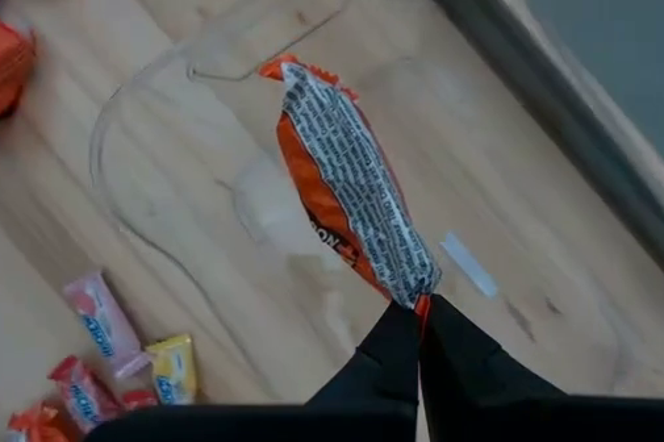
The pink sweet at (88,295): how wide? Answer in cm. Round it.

2

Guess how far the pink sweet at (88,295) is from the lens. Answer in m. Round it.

0.24

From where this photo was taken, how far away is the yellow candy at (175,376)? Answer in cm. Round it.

23

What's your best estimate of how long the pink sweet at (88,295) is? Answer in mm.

61

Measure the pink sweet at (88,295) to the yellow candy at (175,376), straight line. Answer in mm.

67

